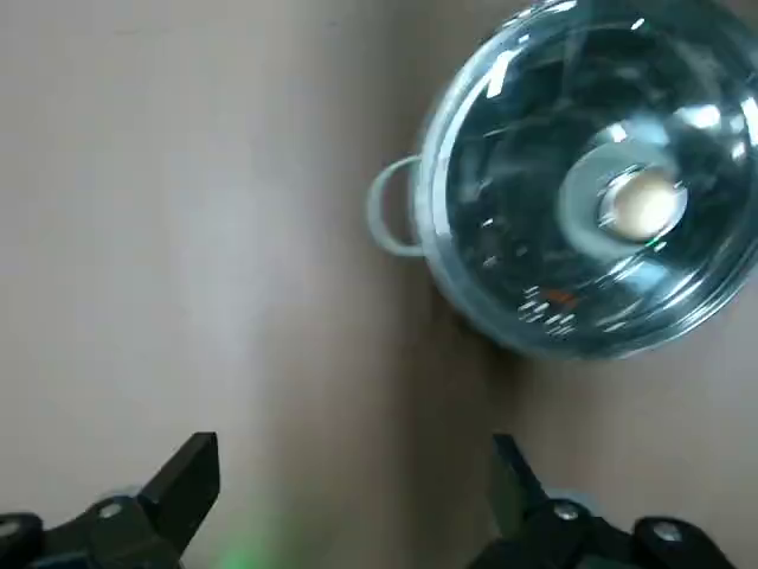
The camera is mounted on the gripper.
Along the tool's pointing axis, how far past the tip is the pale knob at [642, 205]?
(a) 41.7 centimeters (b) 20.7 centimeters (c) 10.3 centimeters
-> (c) 10.3 centimeters
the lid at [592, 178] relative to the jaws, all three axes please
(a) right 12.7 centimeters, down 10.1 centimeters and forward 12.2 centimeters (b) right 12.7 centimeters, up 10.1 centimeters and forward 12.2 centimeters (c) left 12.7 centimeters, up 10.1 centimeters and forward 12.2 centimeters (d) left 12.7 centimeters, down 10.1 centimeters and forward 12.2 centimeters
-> (b) right 12.7 centimeters, up 10.1 centimeters and forward 12.2 centimeters
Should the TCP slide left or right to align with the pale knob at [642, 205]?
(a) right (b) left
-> (a) right
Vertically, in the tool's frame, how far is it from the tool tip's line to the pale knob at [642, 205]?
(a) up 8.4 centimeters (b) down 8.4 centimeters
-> (a) up 8.4 centimeters
